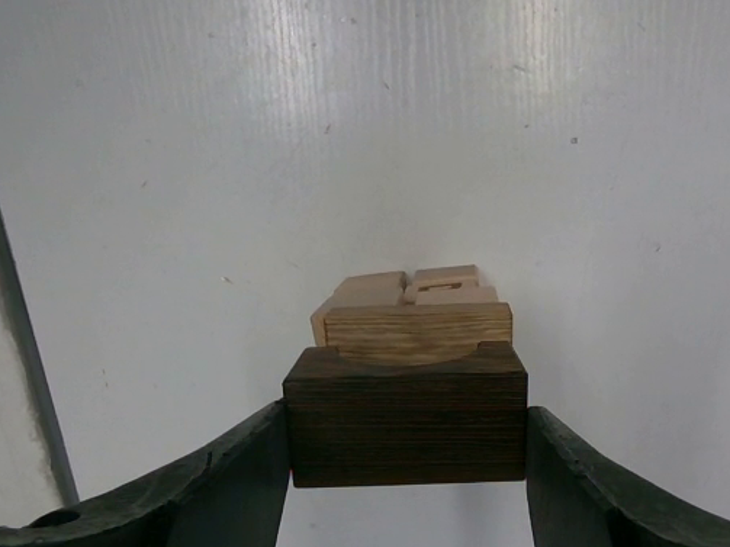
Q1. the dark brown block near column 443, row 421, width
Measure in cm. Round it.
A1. 3

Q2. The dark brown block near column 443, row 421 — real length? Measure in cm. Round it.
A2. 6

